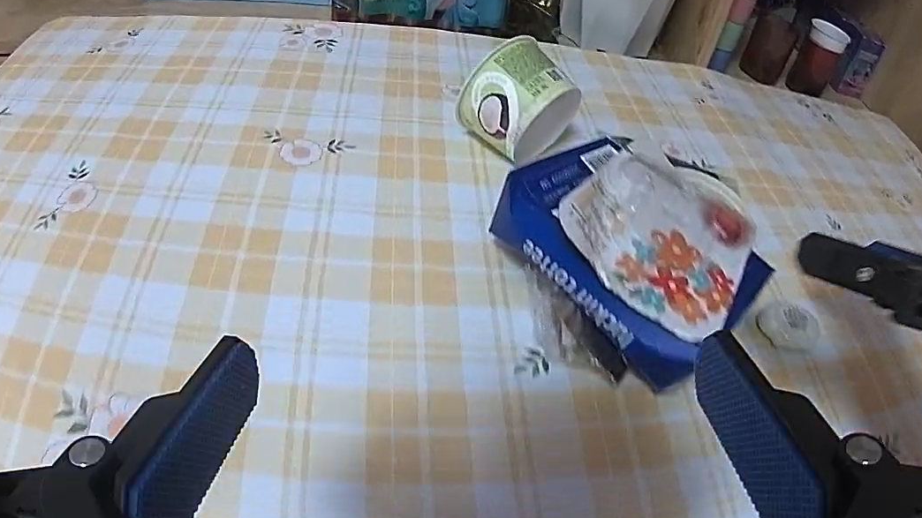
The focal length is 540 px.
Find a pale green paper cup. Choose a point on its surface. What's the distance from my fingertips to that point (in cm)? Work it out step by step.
Where the fingertips would meet: pixel (471, 322), depth ≈ 13.1 cm
Pale green paper cup: pixel (517, 102), depth ≈ 36.0 cm
Forward = object depth - fingertip depth = 36.0 - 13.1 = 22.9 cm
Right of the fingertips ≈ 3.1 cm
Down from the fingertips ≈ -8.7 cm
Straight-line distance = sqrt(forward^2 + right^2 + down^2) = sqrt(22.9^2 + 3.1^2 + (-8.7)^2) = 24.7 cm
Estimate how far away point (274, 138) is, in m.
0.380
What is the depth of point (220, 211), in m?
0.318
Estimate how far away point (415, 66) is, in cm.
49.0
